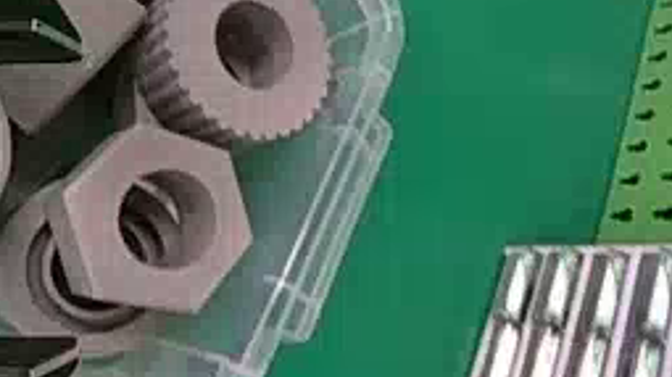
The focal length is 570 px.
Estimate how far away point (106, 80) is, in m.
0.36
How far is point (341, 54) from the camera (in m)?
0.35
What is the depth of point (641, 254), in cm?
48.0
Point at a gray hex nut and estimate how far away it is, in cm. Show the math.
Pixel: (148, 159)
Endpoints: (137, 303), (164, 129)
Size in the image = sqrt((164 - 137)**2 + (303 - 129)**2) = 176 px
Real size ~ 8.5 cm
Depth = focal length * real size / size in the image = 570 * 8.5 / 176 = 27.5 cm
